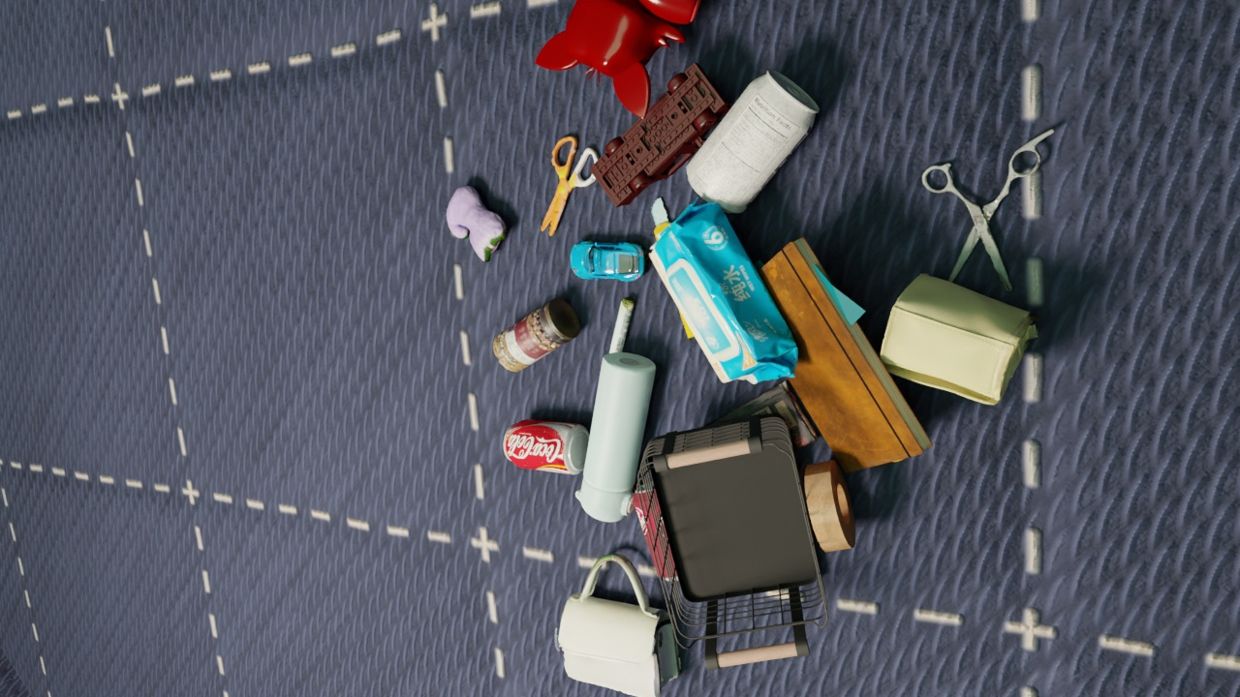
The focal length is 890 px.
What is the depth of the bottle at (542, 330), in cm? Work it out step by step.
Edge pixels: (498, 361), (575, 310)
True size across the view ~ 11.8 cm
Size in the image = sqrt((575 - 498)**2 + (361 - 310)**2) = 92 px
Distance from the camera = focal length * true size / size in the image = 890 * 11.8 / 92 = 114.2 cm
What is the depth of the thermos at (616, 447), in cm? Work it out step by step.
Edge pixels: (633, 354), (600, 521)
True size across the view ~ 20.9 cm
Size in the image = sqrt((633 - 600)**2 + (521 - 354)**2) = 170 px
Distance from the camera = focal length * true size / size in the image = 890 * 20.9 / 170 = 109.4 cm
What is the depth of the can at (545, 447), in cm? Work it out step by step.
Edge pixels: (502, 440), (586, 451)
True size across the view ~ 10.9 cm
Size in the image = sqrt((586 - 502)**2 + (451 - 440)**2) = 85 px
Distance from the camera = focal length * true size / size in the image = 890 * 10.9 / 85 = 114.1 cm
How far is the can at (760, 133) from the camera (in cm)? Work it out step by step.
Edge pixels: (797, 84), (706, 200)
True size across the view ~ 15.3 cm
Size in the image = sqrt((797 - 706)**2 + (200 - 84)**2) = 147 px
Distance from the camera = focal length * true size / size in the image = 890 * 15.3 / 147 = 92.6 cm
